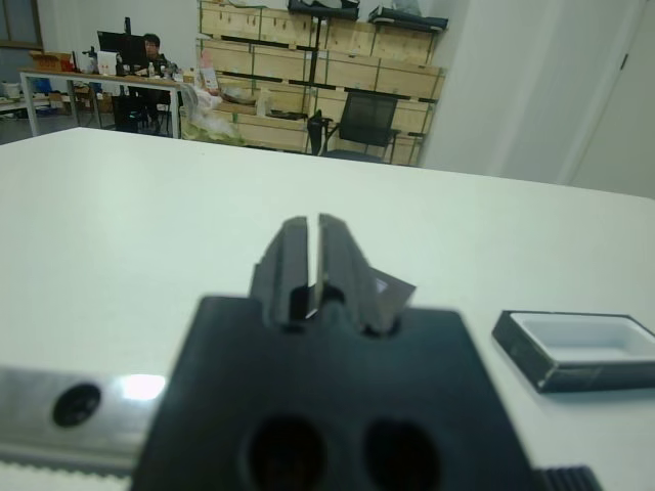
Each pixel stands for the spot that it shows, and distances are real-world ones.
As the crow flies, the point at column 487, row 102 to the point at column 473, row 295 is 223.2 centimeters.
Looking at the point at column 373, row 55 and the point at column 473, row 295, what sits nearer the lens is the point at column 473, row 295.
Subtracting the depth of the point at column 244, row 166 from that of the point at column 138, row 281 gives -32.1 centimeters.
